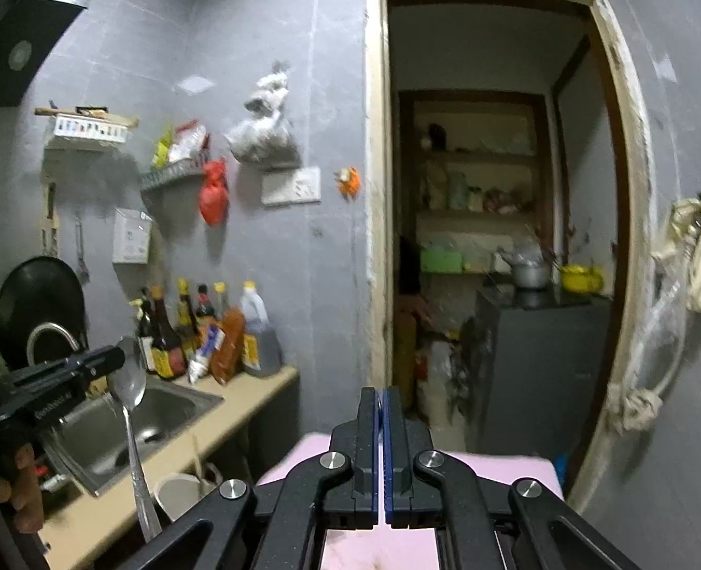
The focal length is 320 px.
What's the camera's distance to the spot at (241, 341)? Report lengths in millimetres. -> 812 millimetres
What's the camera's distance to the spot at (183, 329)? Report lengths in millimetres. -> 871 millimetres
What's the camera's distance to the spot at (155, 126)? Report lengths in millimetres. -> 887 millimetres
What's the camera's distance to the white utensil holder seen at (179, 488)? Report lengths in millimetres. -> 274 millimetres
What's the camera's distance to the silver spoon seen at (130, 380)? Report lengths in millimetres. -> 196 millimetres
